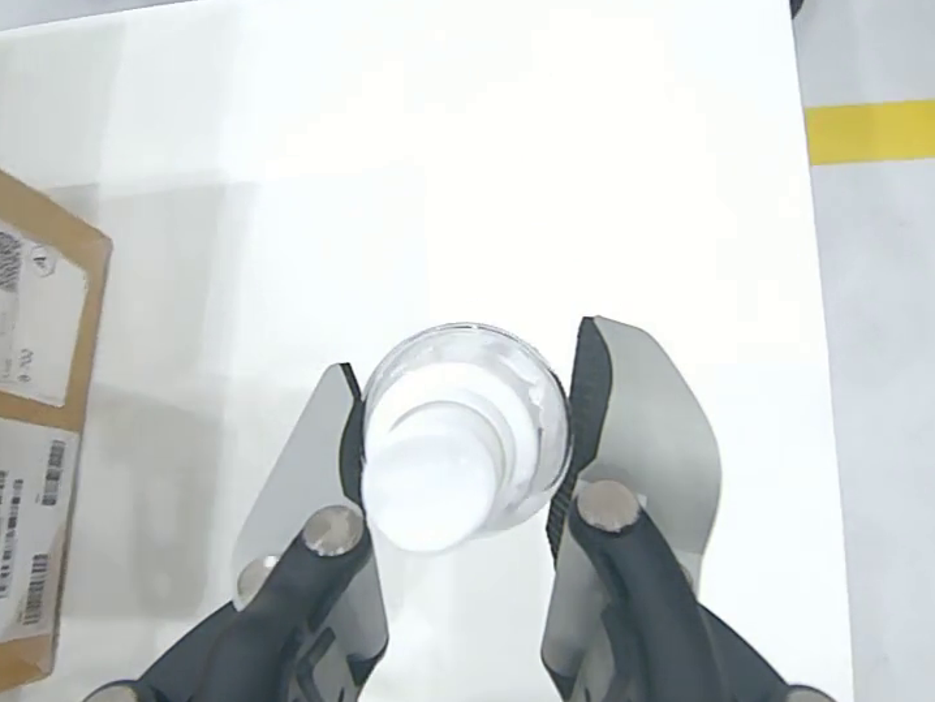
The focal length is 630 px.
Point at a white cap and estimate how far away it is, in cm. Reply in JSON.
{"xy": [435, 469], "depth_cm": 8.8}
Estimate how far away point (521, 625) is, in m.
0.27
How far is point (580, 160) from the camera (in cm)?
30.9
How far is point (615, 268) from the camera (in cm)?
29.5
